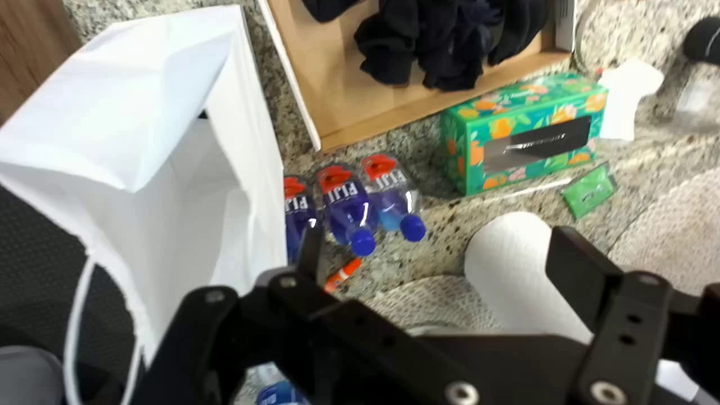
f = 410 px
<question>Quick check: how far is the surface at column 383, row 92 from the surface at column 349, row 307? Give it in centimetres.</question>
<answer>53.0 centimetres.</answer>
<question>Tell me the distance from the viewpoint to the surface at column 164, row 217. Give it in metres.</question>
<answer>0.458 metres.</answer>
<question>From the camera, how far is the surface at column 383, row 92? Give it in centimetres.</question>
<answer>59.3 centimetres.</answer>
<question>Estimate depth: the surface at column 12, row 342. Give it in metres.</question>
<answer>1.587 metres.</answer>
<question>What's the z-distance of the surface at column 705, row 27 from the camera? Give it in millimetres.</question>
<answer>659 millimetres.</answer>
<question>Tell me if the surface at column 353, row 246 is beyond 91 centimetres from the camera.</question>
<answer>No.</answer>
